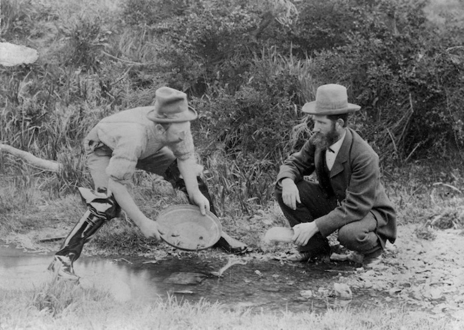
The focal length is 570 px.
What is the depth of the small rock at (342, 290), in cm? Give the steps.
Endpoints: (333, 291), (351, 291)
Actual size ≈ 12.9 cm
Size in pixels = 351 − 333 = 18 px
Depth = focal length × actual size ÷ size in pixels = 570 × 12.9 ÷ 18 = 408.5 cm
